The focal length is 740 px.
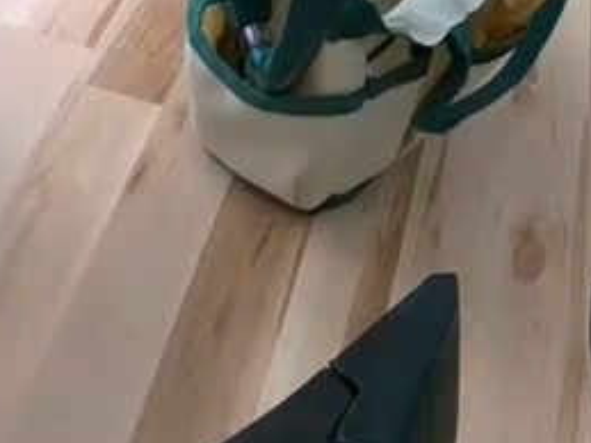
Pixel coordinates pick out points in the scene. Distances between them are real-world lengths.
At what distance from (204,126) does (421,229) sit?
0.114 metres

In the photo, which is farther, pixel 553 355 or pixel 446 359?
pixel 553 355

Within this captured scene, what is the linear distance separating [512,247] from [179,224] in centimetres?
16.2

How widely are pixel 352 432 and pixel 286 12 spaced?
8.21 inches

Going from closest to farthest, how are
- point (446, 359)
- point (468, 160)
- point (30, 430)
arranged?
point (446, 359) → point (30, 430) → point (468, 160)

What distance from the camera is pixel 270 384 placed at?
0.327 meters

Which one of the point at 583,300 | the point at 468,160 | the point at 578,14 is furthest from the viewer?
the point at 578,14

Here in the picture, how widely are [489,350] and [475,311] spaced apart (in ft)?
0.065

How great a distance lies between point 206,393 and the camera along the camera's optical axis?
324mm

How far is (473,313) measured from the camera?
1.141 feet

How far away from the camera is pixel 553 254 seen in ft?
1.202

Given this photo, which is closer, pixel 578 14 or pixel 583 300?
pixel 583 300

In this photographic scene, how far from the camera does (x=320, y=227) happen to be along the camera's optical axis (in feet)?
1.194

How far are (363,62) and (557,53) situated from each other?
0.745ft

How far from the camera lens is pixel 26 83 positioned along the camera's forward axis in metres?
0.390

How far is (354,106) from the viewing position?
275 millimetres

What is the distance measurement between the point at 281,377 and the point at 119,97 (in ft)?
0.537

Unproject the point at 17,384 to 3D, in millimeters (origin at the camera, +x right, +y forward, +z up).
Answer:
(-106, 322, -64)

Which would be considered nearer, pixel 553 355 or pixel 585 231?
pixel 553 355

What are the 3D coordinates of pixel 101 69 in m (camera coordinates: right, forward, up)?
(-0.095, 0.398, 0.077)

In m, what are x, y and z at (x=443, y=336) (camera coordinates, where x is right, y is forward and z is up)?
(0.017, 0.083, -0.013)

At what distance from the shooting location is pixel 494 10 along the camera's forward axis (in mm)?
287

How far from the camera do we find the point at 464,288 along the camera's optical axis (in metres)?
0.354
